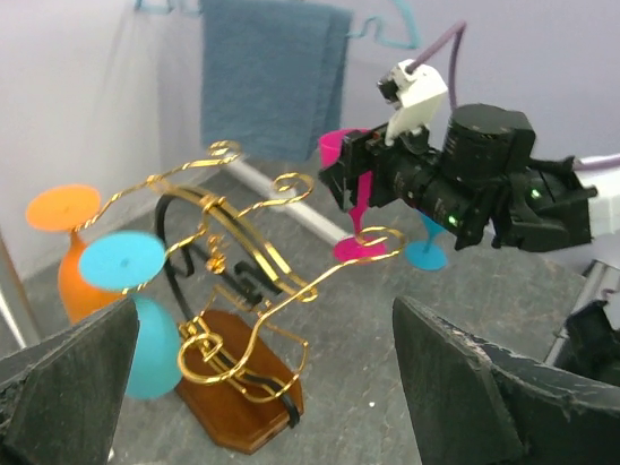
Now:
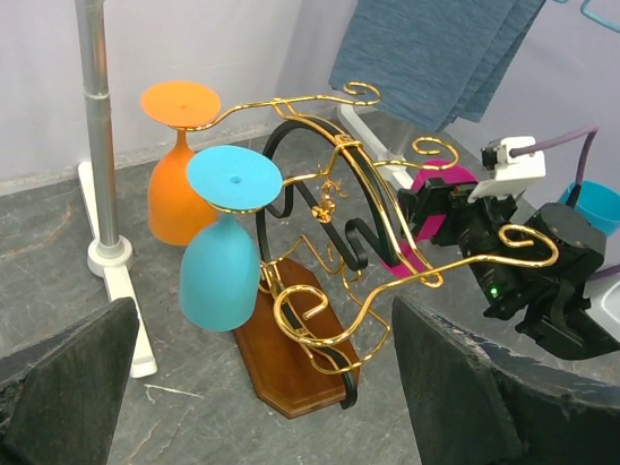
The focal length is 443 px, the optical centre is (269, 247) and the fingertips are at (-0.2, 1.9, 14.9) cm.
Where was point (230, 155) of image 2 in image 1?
[115, 241]
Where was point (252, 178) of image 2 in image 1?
[138, 256]
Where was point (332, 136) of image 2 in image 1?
[198, 200]
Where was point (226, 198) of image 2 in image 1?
[121, 281]
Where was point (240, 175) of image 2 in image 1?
[128, 257]
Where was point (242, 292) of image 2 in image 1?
[167, 355]
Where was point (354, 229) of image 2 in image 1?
[242, 271]
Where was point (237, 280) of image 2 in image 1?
[158, 346]
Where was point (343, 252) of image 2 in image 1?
[242, 293]
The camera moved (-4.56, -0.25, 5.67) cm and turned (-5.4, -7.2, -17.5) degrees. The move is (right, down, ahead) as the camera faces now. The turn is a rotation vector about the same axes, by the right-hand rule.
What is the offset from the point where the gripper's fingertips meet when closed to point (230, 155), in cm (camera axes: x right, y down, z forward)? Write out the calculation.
Match in image 1: (115, 241)
Lens distortion: small
With the camera's turn undone = (115, 241) rotated by (5.4, 7.2, 17.5) degrees = (188, 164)
Disparity in x = 188 - 230 = -42 px
Pixels from centre = 188 - 269 = -81 px
Depth = (focal length * move right - pixels from centre * move ahead) / disparity = (443 * (-4.56) - (-81) * 5.67) / (-42) = (-2020.08 - (-459.27)) / (-42) = -1560.81 / (-42) = 37.2 cm
Right of the camera = (x - centre x) * depth / focal length = (230 - 269) * 37.2 / 443 = -3.3 cm
Down from the camera = (y - centre y) * depth / focal length = (155 - 247) * 37.2 / 443 = -7.7 cm
From the fingertips = (right, down, depth) - fingertips = (-3.3, -7.7, 37.2) - (-0.2, 1.9, 14.9) = (-3.1, -9.6, 22.3) cm
Between the fingers? no
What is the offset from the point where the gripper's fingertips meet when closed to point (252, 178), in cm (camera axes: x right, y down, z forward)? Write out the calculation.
Match in image 1: (138, 256)
Lens distortion: small
With the camera's turn undone = (138, 256) rotated by (5.4, 7.2, 17.5) degrees = (205, 184)
Disparity in x = 205 - 252 = -47 px
Pixels from centre = 205 - 269 = -64 px
Depth = (focal length * move right - pixels from centre * move ahead) / disparity = (443 * (-4.56) - (-64) * 5.67) / (-47) = (-2020.08 - (-362.88)) / (-47) = -1657.2 / (-47) = 35.3 cm
Right of the camera = (x - centre x) * depth / focal length = (252 - 269) * 35.3 / 443 = -1.4 cm
Down from the camera = (y - centre y) * depth / focal length = (178 - 247) * 35.3 / 443 = -5.5 cm
From the fingertips = (right, down, depth) - fingertips = (-1.4, -5.5, 35.3) - (-0.2, 1.9, 14.9) = (-1.2, -7.4, 20.4) cm
Between the fingers? no
